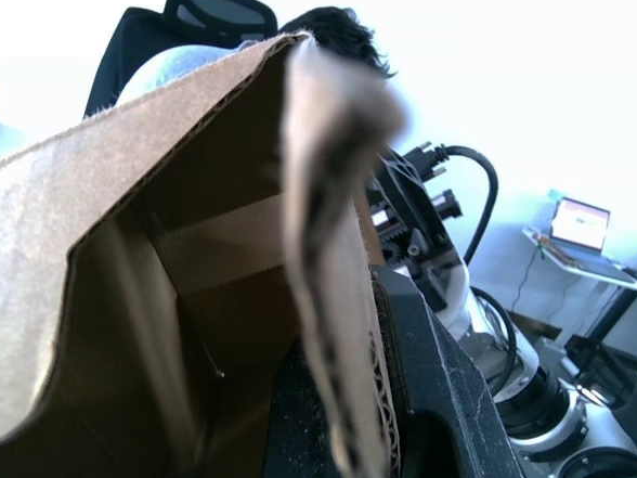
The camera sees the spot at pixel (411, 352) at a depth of 0.066 m.
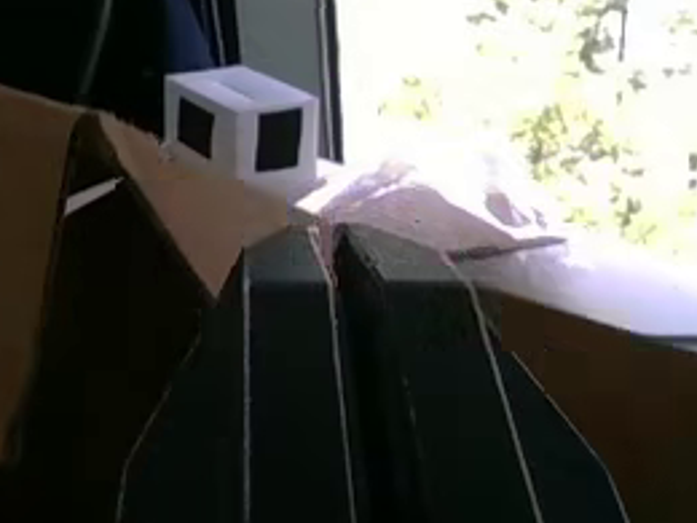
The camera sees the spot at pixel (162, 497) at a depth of 0.065 m.
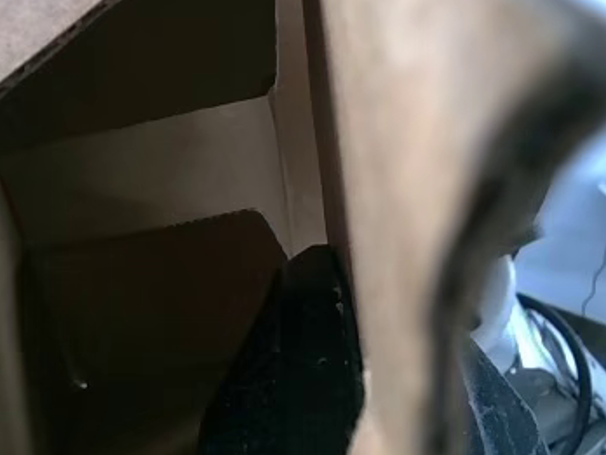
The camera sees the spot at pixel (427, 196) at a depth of 0.054 m.
